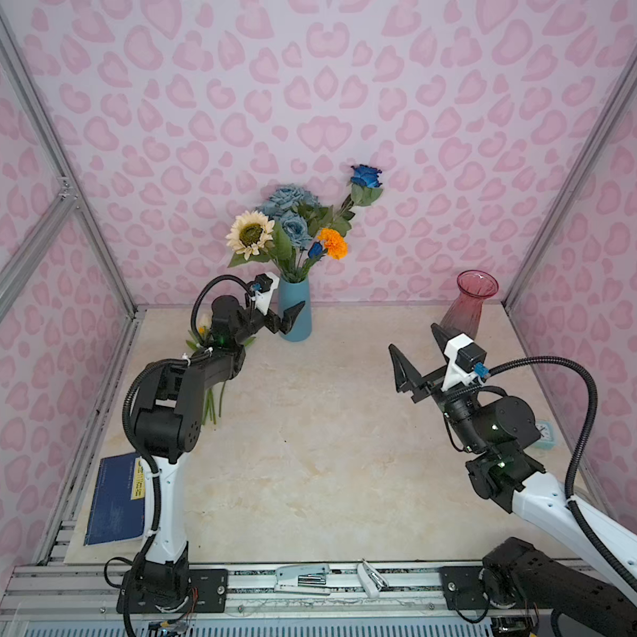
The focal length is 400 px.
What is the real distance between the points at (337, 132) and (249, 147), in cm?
20.0
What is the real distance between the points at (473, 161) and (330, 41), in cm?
42.1
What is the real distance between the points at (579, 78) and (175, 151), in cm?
85.8
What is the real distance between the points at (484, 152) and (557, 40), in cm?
22.1
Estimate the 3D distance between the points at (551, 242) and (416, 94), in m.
0.55
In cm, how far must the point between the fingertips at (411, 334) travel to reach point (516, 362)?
18.2
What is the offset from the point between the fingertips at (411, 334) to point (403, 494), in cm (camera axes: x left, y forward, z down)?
-3.6, 19.5, 34.9
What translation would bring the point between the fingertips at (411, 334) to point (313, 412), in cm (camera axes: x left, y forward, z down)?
15.6, 32.1, 19.1
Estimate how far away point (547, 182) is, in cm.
97.1
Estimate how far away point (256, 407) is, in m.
1.02
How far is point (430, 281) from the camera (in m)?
1.22
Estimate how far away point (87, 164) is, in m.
0.92
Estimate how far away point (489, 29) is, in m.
0.75
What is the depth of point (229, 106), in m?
0.84
